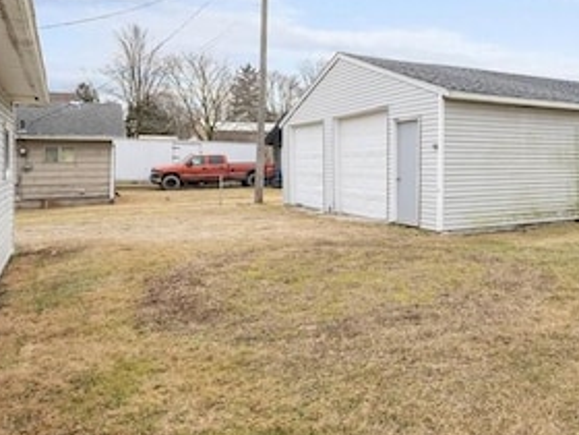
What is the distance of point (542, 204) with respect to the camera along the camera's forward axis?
11.0 m

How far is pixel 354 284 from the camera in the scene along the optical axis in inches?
258

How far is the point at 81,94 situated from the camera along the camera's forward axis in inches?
1664

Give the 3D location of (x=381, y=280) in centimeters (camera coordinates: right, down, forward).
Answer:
(104, 69, 669)

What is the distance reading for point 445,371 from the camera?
3.98 meters

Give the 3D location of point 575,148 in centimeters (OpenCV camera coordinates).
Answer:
(578, -137, 1133)

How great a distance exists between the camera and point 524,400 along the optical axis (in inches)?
136

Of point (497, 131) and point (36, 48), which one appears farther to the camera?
point (497, 131)

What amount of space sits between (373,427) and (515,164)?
851 centimetres

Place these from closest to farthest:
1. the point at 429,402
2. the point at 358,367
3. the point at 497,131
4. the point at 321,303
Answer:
the point at 429,402 → the point at 358,367 → the point at 321,303 → the point at 497,131

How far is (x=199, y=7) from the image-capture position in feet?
71.4

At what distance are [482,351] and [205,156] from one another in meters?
22.3

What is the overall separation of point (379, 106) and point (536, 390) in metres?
8.97

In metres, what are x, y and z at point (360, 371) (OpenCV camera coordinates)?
(0.50, 1.01, 4.12)

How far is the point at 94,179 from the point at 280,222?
29.5 ft

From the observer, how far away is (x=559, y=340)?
4.37 m

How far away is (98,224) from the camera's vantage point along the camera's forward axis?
13229 millimetres

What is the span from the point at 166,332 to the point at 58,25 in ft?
59.9

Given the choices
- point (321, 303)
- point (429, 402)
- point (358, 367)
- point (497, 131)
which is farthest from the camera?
point (497, 131)

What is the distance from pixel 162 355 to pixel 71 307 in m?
1.98

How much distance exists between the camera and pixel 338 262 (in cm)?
782

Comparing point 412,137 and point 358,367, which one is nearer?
point 358,367

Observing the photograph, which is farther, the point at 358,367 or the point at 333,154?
the point at 333,154
